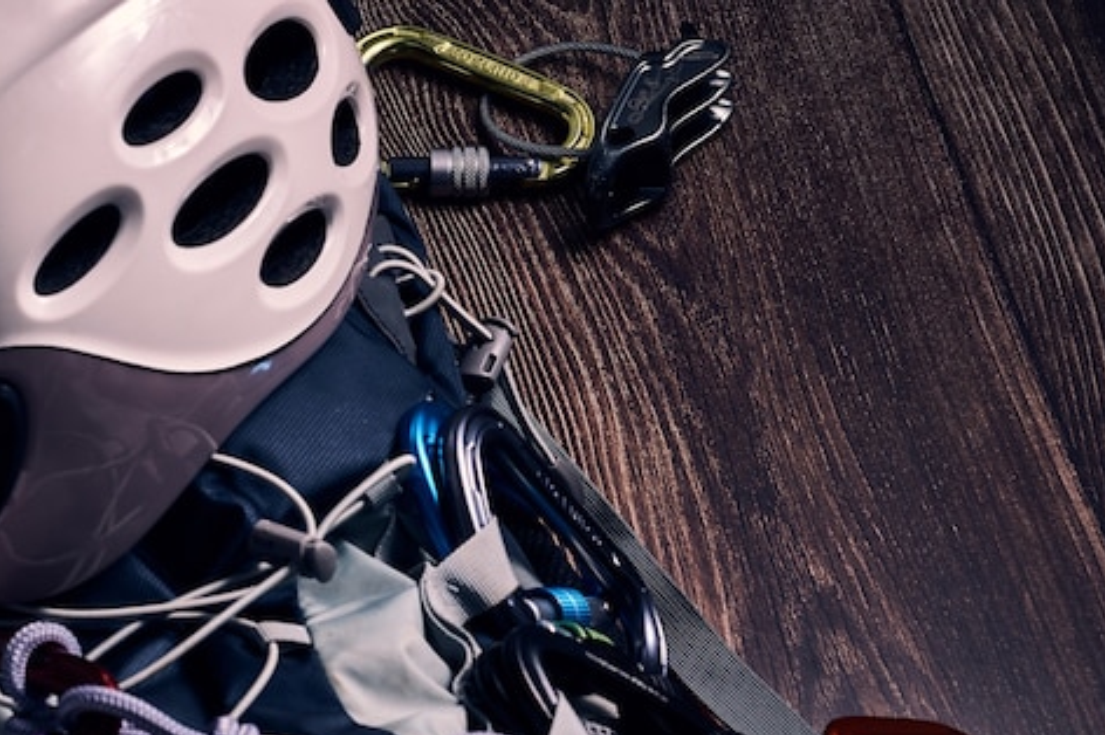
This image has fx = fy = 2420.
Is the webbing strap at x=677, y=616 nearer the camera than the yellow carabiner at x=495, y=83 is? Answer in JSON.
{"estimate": true}

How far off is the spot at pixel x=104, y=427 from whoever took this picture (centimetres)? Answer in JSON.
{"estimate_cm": 83.9}

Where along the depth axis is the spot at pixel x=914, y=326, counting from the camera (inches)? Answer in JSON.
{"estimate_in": 43.9}

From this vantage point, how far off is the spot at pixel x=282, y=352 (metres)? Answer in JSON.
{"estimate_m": 0.890}

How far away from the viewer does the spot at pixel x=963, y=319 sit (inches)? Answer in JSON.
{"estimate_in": 44.1}

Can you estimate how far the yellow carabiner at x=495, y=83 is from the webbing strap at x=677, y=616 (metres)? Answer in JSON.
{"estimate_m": 0.309}

